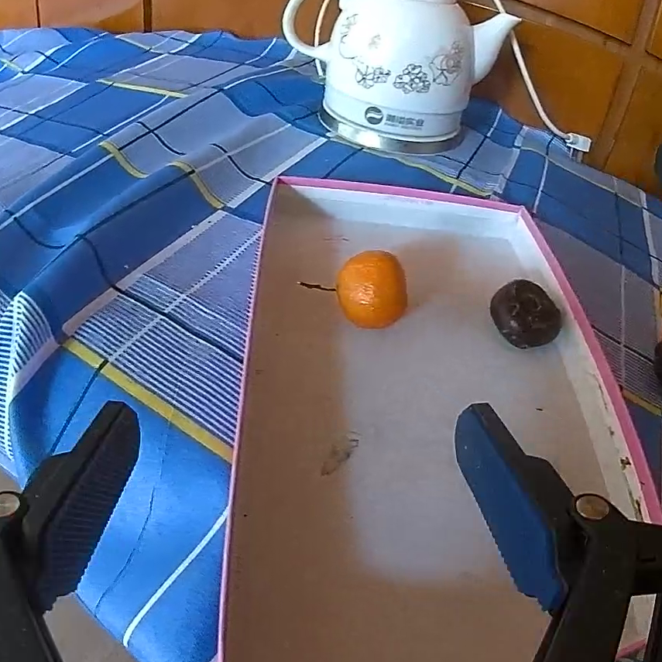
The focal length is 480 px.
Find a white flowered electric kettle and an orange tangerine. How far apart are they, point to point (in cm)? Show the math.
White flowered electric kettle: at (405, 61), depth ≈ 38.8 cm
Orange tangerine: at (372, 289), depth ≈ 24.0 cm
Difference across the image ≈ 20.8 cm
Depth difference = 38.8 - 24.0 = 14.8 cm
Straight-line distance = √(difference across the image² + depth difference²) = √(20.8² + 14.8²) = 25.5 cm
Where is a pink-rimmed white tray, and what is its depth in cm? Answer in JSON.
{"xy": [595, 349], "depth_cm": 22.6}
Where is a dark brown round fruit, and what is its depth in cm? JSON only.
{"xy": [525, 313], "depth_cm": 24.8}
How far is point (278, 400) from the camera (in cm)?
22.1
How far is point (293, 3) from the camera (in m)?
0.42
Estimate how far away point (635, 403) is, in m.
0.24
